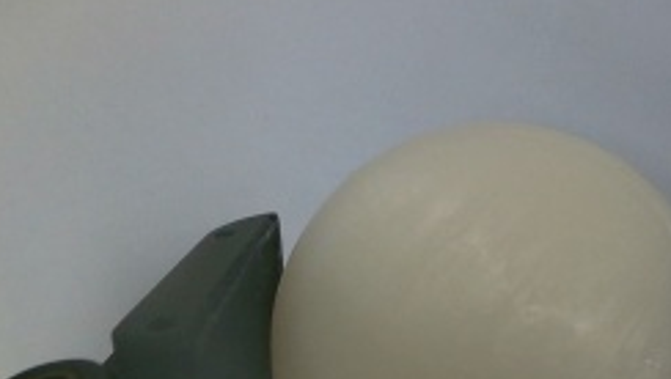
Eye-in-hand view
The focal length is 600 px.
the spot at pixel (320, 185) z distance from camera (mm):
133
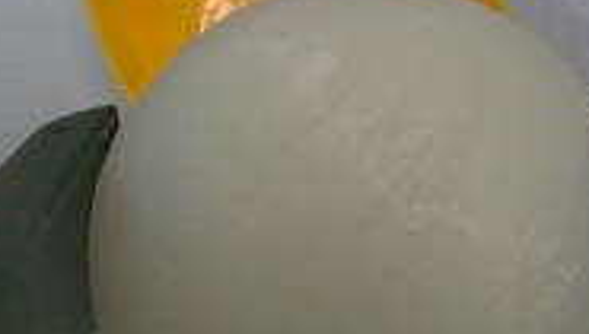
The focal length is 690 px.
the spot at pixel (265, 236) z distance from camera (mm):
68
